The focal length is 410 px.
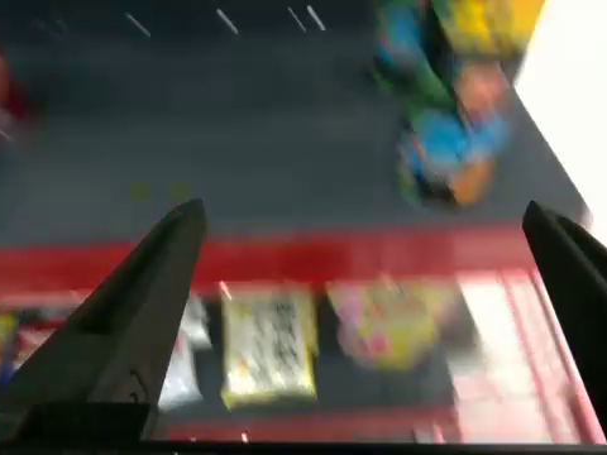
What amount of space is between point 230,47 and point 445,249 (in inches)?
12.83

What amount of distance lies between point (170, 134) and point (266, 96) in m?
0.10

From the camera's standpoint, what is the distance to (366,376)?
2.307ft

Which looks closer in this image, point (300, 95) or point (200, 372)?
point (300, 95)

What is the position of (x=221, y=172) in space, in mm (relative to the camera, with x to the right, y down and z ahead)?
(-62, -43, 324)

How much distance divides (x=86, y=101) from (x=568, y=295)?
42.4 cm

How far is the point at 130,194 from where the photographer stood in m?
0.31

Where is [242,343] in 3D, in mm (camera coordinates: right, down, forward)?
(-101, 193, 694)

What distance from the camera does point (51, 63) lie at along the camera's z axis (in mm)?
444

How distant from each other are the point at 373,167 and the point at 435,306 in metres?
0.34

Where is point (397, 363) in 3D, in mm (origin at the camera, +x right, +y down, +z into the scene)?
(169, 242, 720)

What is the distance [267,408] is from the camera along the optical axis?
0.66 meters

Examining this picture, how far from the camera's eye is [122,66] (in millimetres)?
439

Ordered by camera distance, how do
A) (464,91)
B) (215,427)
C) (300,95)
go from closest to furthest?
1. (464,91)
2. (300,95)
3. (215,427)

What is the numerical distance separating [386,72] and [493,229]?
188 mm

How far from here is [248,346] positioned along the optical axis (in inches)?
27.15

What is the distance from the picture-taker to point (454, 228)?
282mm

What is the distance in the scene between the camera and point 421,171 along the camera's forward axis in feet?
0.89

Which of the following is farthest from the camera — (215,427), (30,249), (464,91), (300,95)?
(215,427)

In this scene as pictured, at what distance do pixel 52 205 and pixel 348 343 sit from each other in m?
0.50

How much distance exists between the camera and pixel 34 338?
694 millimetres

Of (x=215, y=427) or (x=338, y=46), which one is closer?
(x=338, y=46)

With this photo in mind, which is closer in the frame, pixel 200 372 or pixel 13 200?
pixel 13 200
